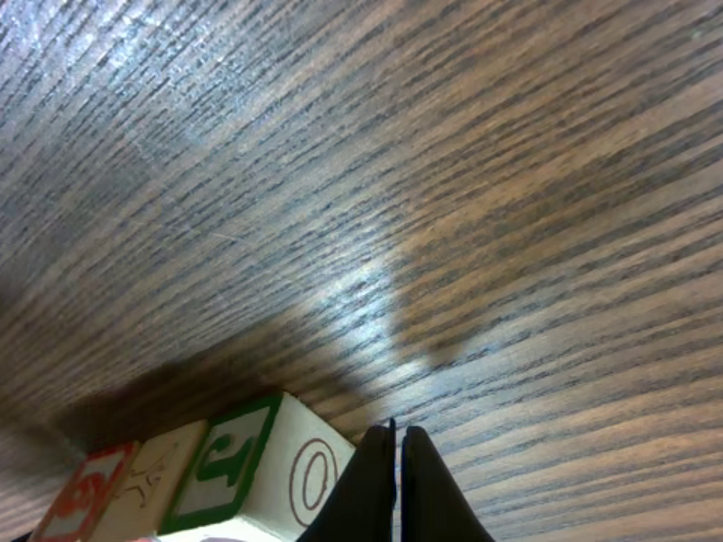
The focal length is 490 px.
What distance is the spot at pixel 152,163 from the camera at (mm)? 79 mm
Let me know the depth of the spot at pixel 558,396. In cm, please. 9.6 cm
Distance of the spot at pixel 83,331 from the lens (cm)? 11.3 cm
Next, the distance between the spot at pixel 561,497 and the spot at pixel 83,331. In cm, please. 12.2 cm
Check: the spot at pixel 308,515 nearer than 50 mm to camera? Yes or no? no
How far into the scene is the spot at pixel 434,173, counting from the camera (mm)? 70 mm
